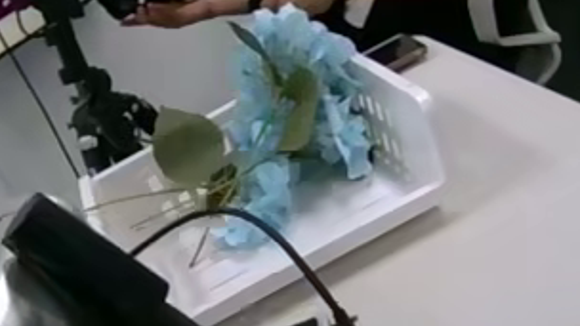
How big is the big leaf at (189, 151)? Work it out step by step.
Physical size ≈ 9.1 cm
Edge pixels: (189, 113), (189, 187)
Apparent size = 187 - 113 = 74 px
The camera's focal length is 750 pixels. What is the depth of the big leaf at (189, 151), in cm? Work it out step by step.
Distance from the camera = focal length * physical size / apparent size = 750 * 9.1 / 74 = 92.2 cm
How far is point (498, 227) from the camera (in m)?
0.72
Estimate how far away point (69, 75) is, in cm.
115.0
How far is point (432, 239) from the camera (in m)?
0.75
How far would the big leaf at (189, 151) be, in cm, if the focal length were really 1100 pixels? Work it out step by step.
Distance from the camera = focal length * physical size / apparent size = 1100 * 9.1 / 74 = 135.3 cm
